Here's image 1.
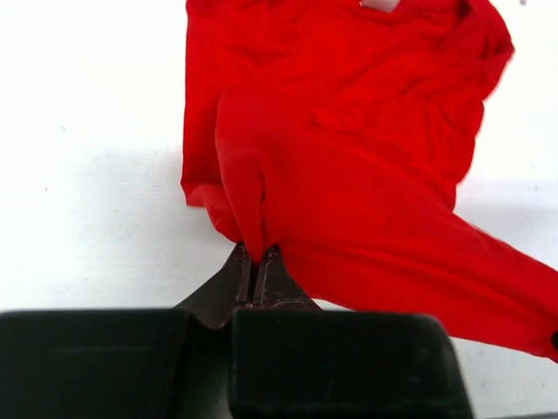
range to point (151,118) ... 27.9 cm
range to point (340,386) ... 3.0 cm
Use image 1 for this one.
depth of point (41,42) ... 25.2 cm
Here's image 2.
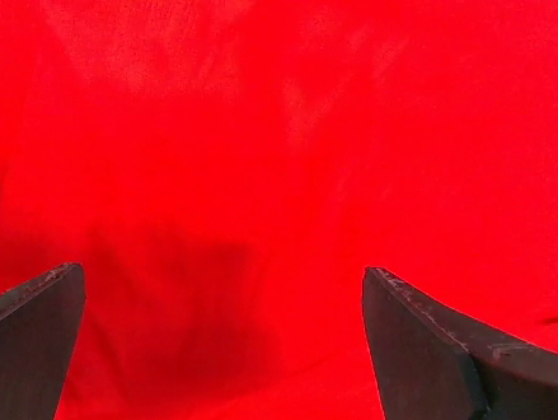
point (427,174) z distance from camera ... 23.8 cm
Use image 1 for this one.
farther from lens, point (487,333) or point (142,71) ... point (142,71)
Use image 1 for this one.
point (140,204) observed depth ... 29.8 cm
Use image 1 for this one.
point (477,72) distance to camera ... 30.0 cm
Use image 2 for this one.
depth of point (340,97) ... 21.9 cm
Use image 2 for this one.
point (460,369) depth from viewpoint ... 8.4 cm
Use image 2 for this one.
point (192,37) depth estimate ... 19.7 cm
